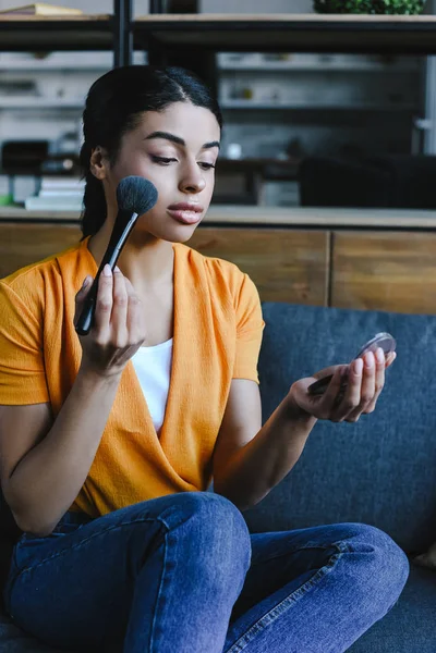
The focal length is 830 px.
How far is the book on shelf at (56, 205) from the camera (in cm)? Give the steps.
Endpoints: (24, 202), (82, 204)
Actual span: about 11.9 cm
Span in the image = sqrt((82 - 24)^2 + (204 - 202)^2) = 58 px
Depth = focal length * actual span / span in the image = 830 * 11.9 / 58 = 170.3 cm
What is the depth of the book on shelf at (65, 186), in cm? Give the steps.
Endpoints: (41, 182), (84, 186)
Actual span: about 9.2 cm
Span in the image = sqrt((84 - 41)^2 + (186 - 182)^2) = 43 px
Depth = focal length * actual span / span in the image = 830 * 9.2 / 43 = 177.6 cm
